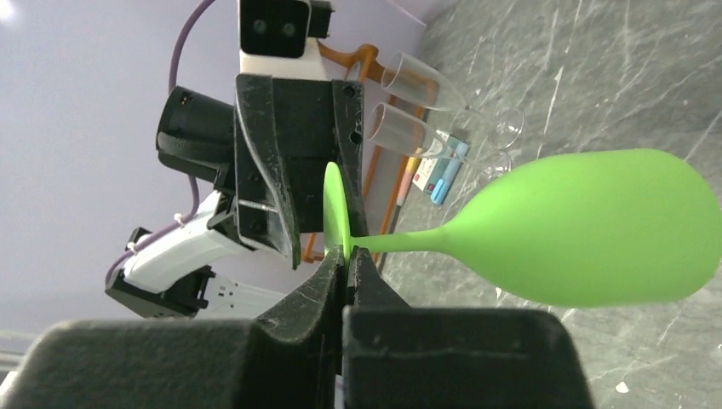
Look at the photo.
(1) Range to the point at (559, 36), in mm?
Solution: 527 mm
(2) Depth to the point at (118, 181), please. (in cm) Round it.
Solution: 77 cm
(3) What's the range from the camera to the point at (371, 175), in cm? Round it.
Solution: 97 cm
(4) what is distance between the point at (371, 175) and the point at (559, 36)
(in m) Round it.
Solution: 0.54 m
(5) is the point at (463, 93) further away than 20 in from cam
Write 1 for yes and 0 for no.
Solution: 1
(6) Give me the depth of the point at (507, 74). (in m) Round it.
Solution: 0.61 m
